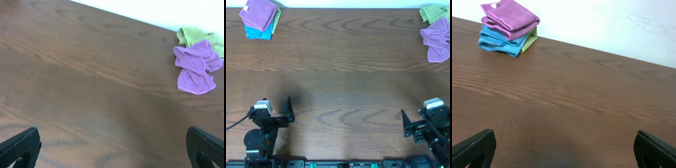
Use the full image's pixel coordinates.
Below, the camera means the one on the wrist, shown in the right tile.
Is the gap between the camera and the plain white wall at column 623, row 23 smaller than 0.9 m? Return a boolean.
true
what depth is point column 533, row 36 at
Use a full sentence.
Along the camera's viewing axis, point column 533, row 36 is 0.546 m out.
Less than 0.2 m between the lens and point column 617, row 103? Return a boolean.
false
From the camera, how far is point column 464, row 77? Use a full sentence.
From the lens, point column 464, row 77 is about 0.331 m away.
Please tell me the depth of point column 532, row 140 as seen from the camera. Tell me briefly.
The depth at point column 532, row 140 is 0.257 m.
